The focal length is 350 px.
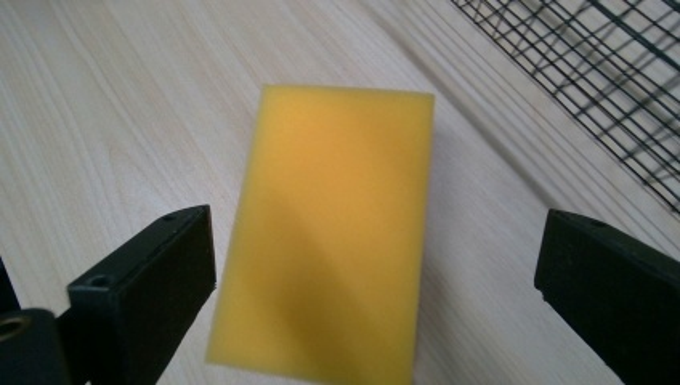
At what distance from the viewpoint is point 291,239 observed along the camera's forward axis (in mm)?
125

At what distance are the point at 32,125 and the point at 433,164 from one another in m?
0.215

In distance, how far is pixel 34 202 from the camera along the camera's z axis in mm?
177

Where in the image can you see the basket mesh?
(595,72)

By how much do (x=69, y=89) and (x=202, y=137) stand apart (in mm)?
89

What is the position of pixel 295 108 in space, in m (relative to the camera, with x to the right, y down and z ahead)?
(-0.017, -0.034, 0.138)

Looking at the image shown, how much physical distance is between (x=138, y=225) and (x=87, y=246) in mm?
27

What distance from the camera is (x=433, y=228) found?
0.151 meters

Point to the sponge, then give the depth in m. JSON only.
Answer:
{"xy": [337, 233], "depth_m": 0.124}

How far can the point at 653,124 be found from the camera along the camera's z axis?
0.500ft

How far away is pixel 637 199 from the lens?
145 millimetres

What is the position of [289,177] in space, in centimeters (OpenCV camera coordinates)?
(-1.8, -0.6, 13.1)

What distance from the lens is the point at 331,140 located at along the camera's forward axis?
0.133 m

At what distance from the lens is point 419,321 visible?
0.466ft

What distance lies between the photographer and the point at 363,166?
12.9cm

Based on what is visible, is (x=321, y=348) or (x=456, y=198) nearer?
(x=321, y=348)

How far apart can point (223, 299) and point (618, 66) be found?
200mm

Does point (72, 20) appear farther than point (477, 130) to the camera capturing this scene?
Yes

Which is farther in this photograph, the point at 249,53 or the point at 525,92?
the point at 249,53
